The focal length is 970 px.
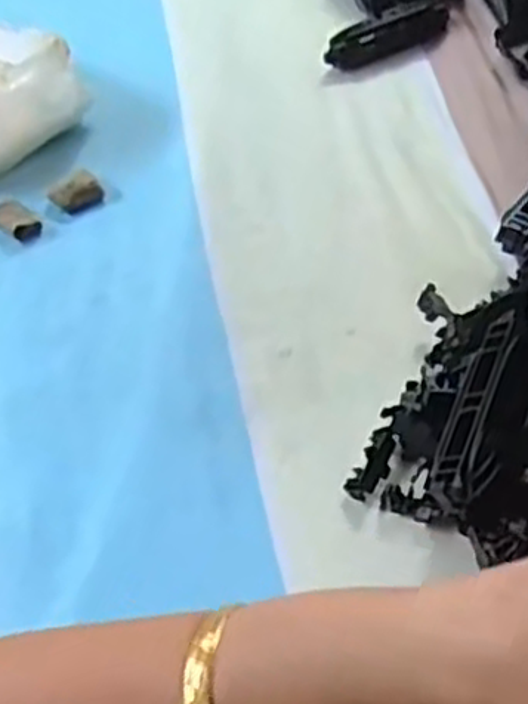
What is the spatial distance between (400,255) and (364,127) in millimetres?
102

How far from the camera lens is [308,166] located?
0.51 m

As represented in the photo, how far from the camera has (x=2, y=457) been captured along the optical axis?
408 millimetres

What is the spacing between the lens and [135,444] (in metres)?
0.40

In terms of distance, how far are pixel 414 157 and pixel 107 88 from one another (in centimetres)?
18.8

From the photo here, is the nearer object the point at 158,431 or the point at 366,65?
the point at 158,431

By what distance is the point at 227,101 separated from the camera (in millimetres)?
558

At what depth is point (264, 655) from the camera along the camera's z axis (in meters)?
0.25

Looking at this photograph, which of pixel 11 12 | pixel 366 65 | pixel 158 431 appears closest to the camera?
pixel 158 431

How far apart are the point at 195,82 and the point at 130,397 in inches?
9.13

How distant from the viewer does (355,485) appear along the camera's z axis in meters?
0.37

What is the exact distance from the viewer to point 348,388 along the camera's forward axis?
41.0 centimetres

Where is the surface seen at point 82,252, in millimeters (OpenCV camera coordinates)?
(-89, -48, 495)

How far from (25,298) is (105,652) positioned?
0.23 metres

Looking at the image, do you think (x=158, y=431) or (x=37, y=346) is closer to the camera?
(x=158, y=431)

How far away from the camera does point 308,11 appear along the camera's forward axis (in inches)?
24.32

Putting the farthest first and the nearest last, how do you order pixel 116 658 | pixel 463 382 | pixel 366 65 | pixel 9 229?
pixel 366 65 > pixel 9 229 > pixel 463 382 > pixel 116 658

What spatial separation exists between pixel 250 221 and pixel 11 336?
126mm

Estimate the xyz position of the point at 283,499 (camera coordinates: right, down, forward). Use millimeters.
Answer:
(8, 58, 376)

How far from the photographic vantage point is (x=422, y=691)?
22.3 centimetres

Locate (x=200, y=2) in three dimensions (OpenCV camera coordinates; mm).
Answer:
(-39, -218, 638)

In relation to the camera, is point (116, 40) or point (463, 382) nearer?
point (463, 382)

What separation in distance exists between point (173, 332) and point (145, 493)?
0.289 ft
